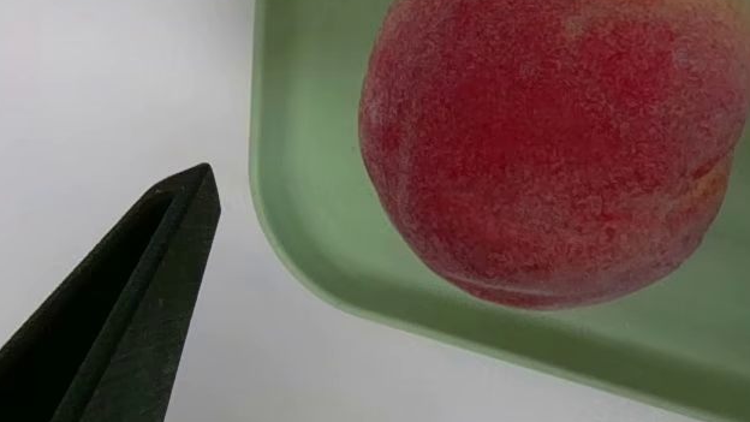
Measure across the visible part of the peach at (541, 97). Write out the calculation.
Actual size ≈ 6.1 cm
Edges: (376, 41), (731, 163)
Size in the image = √((731 − 376)² + (163 − 41)²) = 375 px
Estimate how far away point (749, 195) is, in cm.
17.0
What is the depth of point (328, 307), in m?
0.224
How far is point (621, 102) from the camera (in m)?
0.106
